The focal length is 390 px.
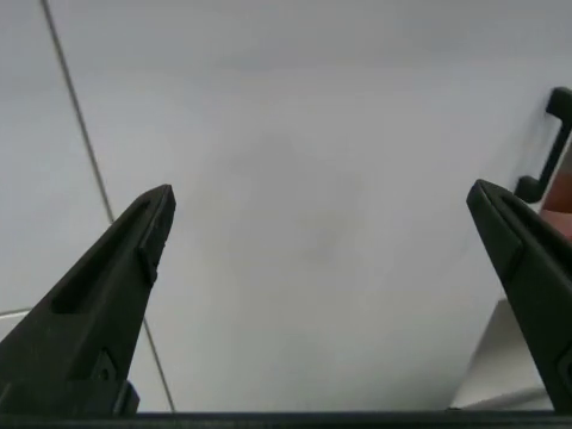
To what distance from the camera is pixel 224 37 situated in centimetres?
22.2

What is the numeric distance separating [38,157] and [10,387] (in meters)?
0.21

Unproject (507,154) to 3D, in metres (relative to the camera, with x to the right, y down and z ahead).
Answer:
(0.188, -0.051, 0.324)

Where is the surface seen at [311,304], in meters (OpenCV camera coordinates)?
(0.025, 0.084, 0.366)

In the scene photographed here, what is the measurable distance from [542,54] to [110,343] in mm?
331

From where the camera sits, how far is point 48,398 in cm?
6.2

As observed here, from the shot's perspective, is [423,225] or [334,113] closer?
[334,113]

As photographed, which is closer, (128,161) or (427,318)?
(128,161)

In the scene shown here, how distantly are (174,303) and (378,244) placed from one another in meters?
0.18

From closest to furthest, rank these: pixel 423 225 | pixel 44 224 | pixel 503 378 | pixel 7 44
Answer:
pixel 7 44 → pixel 44 224 → pixel 423 225 → pixel 503 378

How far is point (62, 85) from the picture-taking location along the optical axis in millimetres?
218

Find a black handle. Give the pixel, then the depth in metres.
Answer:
[563,136], 0.310 metres

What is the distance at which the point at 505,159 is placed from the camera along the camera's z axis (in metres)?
0.33

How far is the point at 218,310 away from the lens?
33.9 centimetres

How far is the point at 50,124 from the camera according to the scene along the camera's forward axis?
8.97 inches

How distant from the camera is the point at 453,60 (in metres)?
0.26

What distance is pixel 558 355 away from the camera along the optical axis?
85mm

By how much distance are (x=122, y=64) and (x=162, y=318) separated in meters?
0.20
